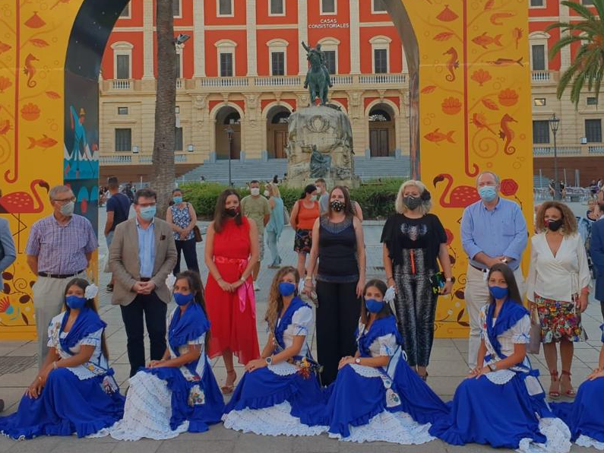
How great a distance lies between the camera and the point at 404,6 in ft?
25.0

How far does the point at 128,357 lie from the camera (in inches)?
239

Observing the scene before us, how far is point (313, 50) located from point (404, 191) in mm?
24086

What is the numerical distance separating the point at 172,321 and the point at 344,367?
1.31 meters

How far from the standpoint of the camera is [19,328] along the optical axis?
7.67 meters

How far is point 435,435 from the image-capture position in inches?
177

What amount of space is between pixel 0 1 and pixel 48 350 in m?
4.44

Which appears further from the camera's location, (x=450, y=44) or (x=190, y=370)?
(x=450, y=44)

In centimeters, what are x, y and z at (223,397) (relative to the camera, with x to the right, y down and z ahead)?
(-62, 136, 546)

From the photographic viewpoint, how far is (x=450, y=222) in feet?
24.9

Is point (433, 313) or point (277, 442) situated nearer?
point (277, 442)

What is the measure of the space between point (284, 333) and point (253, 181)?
245 inches

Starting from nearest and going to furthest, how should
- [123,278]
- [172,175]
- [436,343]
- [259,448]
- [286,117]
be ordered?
1. [259,448]
2. [123,278]
3. [436,343]
4. [172,175]
5. [286,117]

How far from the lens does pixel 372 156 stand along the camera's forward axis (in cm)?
4960

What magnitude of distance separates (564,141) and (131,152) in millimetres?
30594

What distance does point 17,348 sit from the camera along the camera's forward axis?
7.26 m

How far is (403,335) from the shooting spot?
224 inches

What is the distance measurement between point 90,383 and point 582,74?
26688 mm

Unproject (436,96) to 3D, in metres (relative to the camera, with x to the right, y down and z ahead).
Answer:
(1.52, -1.46, 7.63)

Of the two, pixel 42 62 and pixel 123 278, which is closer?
pixel 123 278

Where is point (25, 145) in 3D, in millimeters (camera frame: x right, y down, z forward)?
(-3125, -917, 7799)

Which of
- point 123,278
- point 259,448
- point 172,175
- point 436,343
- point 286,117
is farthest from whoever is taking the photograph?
point 286,117

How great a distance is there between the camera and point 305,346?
17.0 feet
